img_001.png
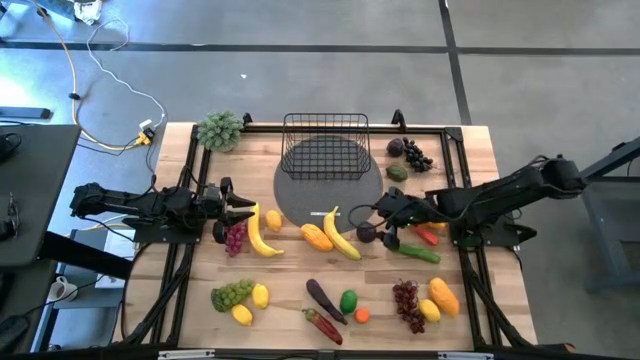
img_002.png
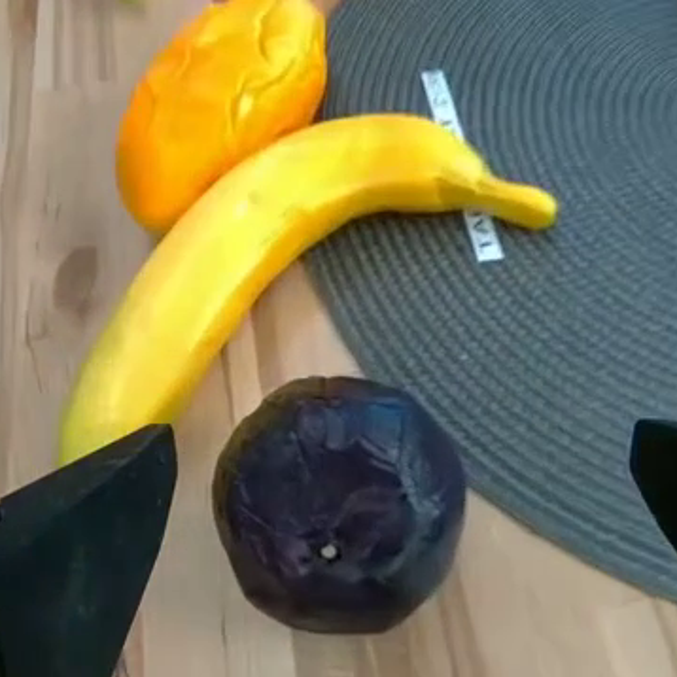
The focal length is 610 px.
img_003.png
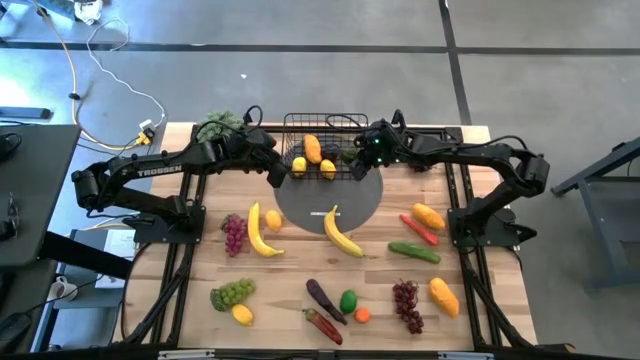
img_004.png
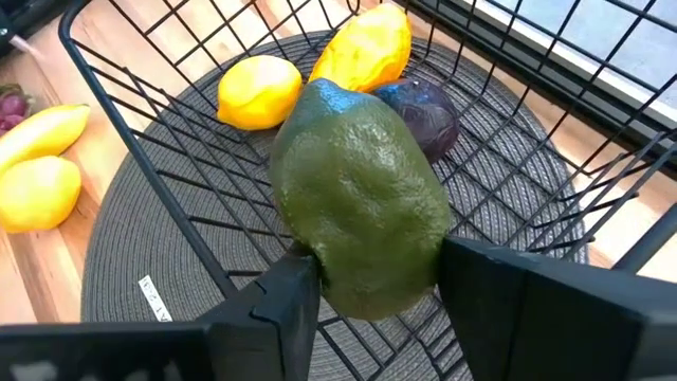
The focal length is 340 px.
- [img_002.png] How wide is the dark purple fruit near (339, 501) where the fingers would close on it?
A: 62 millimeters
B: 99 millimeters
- A
